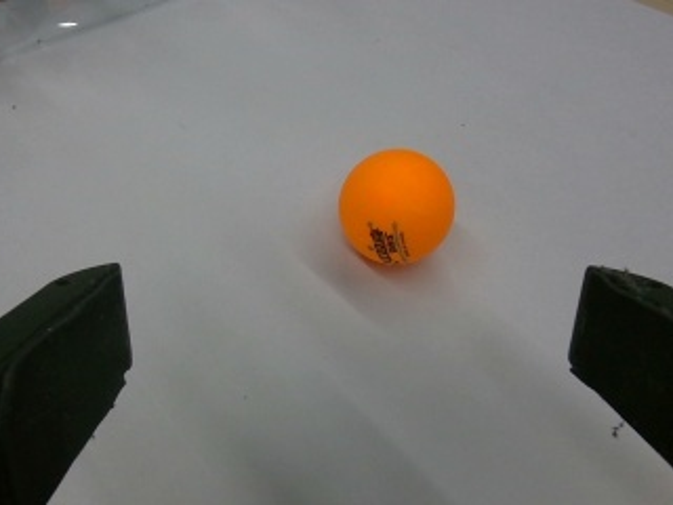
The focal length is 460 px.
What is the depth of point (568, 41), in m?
0.273
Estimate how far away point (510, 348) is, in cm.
15.7
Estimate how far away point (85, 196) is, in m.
0.184
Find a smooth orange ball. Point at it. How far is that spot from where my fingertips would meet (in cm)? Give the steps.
Where the fingertips would meet: pixel (346, 278), depth ≈ 11.2 cm
Smooth orange ball: pixel (396, 198), depth ≈ 14.4 cm
Forward = object depth − fingertip depth = 14.4 − 11.2 = 3.2 cm
Right of the fingertips ≈ 1.8 cm
Down from the fingertips ≈ -2.3 cm
Total distance = √(forward² + right² + down²) = √(3.2² + 1.8² + (-2.3)²) = 4.3 cm
